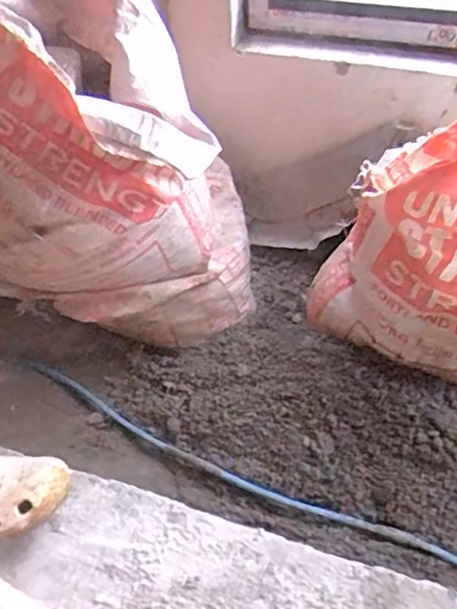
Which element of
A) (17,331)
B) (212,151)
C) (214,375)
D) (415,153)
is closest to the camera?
(415,153)

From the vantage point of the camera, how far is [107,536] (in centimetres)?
68.5

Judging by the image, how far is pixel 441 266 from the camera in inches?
25.90

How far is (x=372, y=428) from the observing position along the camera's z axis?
724 mm

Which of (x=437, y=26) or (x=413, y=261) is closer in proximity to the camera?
(x=413, y=261)

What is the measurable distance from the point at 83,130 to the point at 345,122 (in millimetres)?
398

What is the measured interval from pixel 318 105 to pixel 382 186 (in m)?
0.210

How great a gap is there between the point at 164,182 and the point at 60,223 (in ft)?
0.411

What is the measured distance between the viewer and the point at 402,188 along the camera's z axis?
0.643m

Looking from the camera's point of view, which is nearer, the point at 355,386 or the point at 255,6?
the point at 355,386

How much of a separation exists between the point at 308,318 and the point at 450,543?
0.325m

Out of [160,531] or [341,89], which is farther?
[341,89]

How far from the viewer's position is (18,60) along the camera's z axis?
0.606m

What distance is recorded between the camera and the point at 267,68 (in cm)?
85.0

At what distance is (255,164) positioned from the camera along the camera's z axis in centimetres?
98.7

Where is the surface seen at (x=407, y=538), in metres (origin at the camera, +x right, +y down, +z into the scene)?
(0.192, 0.248, 0.679)

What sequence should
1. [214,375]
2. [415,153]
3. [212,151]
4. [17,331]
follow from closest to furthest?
1. [415,153]
2. [212,151]
3. [214,375]
4. [17,331]

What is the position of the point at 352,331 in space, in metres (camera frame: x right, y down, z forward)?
(0.159, 0.034, 0.785)

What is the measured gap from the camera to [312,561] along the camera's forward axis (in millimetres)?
655

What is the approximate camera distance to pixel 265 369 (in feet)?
2.603

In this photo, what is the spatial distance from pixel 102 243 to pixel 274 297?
33.0cm

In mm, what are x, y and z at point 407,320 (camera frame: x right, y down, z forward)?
(210, 17, 717)

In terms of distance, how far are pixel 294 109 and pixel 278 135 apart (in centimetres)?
6.2
